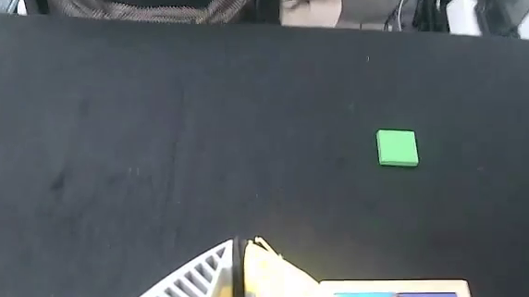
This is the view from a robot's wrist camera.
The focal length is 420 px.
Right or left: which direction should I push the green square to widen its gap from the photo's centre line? Right.
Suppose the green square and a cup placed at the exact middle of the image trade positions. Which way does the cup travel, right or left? Right.
